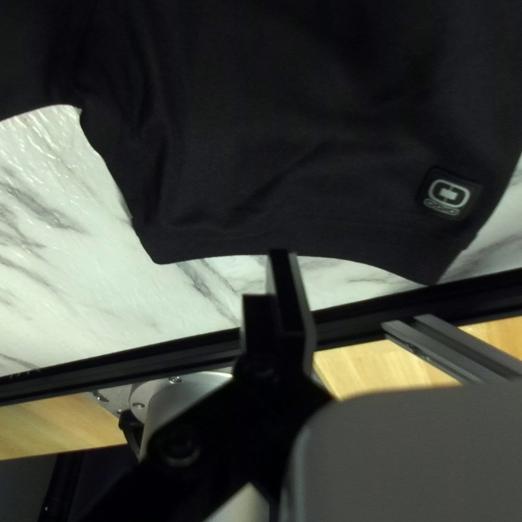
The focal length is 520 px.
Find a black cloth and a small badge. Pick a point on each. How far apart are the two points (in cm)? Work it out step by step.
Black cloth: at (280, 109), depth ≈ 20.8 cm
Small badge: at (448, 195), depth ≈ 22.7 cm
Gap across the image ≈ 8.1 cm
Depth gap = 22.7 - 20.8 = 1.9 cm
Total distance = √(gap across the image² + depth gap²) = √(8.1² + 1.9²) = 8.3 cm
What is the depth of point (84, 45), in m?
0.186
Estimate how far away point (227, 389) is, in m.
0.105
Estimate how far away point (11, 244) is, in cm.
28.7
